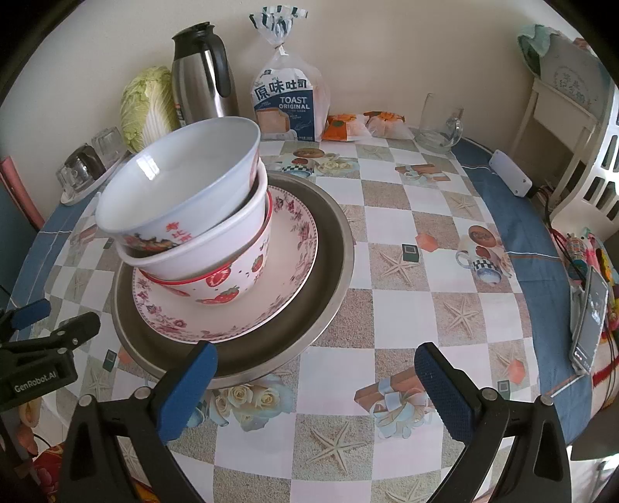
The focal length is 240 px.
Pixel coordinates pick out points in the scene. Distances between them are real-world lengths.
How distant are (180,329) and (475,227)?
1.250ft

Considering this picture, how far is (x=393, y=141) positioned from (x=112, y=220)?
0.484 metres

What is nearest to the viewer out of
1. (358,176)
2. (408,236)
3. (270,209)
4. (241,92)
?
(270,209)

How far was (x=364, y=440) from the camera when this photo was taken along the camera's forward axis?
157mm

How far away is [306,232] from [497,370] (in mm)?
247

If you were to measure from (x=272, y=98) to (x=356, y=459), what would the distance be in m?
0.499

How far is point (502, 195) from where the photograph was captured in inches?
13.19

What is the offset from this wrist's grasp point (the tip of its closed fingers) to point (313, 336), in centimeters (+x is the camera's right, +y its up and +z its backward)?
(-0.1, -0.4, -1.7)

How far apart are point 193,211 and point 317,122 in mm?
368

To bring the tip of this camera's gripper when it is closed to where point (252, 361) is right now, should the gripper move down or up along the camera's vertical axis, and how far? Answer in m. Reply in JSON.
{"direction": "down", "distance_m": 0.021}

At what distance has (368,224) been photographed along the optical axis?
0.928 ft

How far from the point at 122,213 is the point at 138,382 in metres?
0.171

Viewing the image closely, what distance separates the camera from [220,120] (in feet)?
0.448

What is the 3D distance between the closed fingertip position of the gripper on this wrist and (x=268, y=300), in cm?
7.0

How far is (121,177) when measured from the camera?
11.8 centimetres

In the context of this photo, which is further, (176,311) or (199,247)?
(176,311)

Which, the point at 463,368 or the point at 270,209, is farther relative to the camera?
the point at 463,368

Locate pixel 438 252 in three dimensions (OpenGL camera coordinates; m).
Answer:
(0.152, 0.024, -0.260)

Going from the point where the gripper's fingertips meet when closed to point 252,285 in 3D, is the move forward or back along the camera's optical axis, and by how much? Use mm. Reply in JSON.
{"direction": "forward", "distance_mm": 56}

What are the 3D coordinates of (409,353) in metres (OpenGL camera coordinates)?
(0.089, -0.075, -0.200)

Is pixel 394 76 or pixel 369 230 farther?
pixel 394 76

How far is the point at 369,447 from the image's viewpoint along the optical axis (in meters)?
0.154

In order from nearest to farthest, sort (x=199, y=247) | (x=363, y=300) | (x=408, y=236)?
(x=199, y=247)
(x=363, y=300)
(x=408, y=236)

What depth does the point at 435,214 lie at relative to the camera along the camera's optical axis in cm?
29.6

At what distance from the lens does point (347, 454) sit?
0.151m

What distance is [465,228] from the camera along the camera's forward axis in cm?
28.4

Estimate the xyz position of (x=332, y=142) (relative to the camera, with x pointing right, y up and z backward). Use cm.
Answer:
(3.4, 24.4, -39.7)
